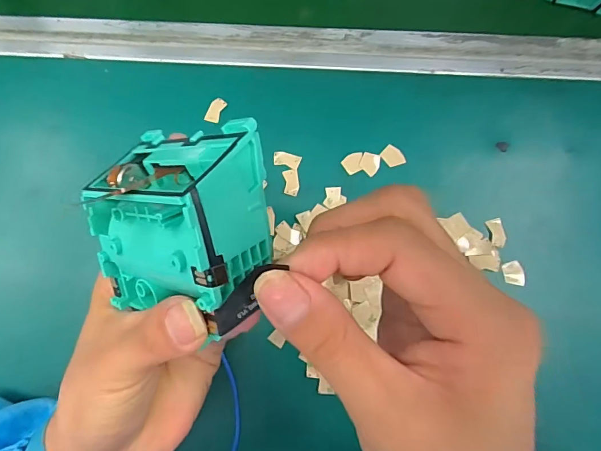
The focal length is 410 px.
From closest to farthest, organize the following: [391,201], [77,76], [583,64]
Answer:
[391,201], [77,76], [583,64]

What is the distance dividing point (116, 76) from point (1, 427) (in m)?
0.249

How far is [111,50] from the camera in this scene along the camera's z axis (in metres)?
0.309

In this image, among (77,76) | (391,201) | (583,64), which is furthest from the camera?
(583,64)

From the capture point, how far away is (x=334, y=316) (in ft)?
0.436

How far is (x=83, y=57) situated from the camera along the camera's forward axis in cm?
30.8

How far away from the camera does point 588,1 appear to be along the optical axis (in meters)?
0.351

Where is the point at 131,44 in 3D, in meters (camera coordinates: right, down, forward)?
(-0.140, -0.151, 0.313)

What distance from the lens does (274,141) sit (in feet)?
1.035

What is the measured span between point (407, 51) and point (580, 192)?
164 millimetres

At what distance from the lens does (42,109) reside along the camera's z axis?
1.002ft

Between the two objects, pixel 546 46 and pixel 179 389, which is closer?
pixel 179 389

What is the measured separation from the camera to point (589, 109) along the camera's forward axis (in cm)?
34.5

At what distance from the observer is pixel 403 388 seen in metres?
0.134

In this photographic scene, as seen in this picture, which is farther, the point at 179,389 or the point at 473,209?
the point at 473,209

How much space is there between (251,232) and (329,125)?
20.0 centimetres

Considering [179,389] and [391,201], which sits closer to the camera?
[391,201]

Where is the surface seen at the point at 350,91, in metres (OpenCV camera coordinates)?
(0.039, -0.109, 0.330)

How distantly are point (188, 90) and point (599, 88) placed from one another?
1.054 ft

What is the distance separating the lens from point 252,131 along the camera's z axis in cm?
14.2

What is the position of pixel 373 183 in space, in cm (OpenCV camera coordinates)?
(5.4, -3.4, 32.2)

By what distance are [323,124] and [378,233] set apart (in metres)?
0.209

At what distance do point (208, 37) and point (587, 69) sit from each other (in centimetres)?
30.2
